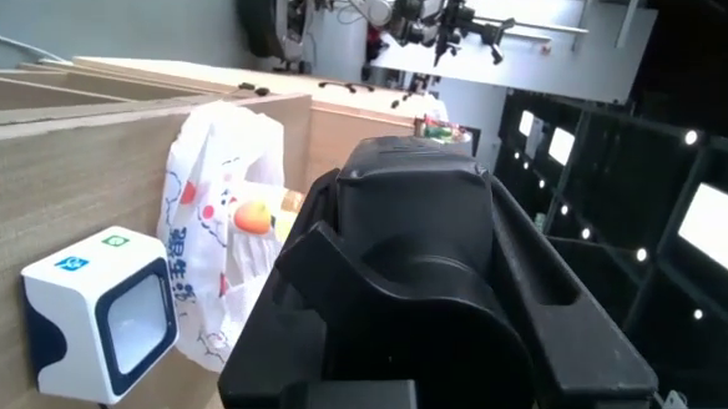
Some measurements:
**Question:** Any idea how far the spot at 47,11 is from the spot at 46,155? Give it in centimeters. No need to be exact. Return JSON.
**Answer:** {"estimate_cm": 102}

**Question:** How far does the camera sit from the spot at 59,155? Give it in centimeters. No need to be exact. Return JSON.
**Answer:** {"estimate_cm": 30}

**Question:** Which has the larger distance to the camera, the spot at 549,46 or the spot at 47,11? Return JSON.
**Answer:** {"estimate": "spot at 549,46"}

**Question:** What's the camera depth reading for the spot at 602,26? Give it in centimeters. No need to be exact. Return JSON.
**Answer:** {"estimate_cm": 404}

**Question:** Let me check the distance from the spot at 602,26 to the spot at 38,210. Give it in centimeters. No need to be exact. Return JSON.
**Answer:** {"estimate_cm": 490}

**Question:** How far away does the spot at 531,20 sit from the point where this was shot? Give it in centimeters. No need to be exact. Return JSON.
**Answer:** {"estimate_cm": 407}

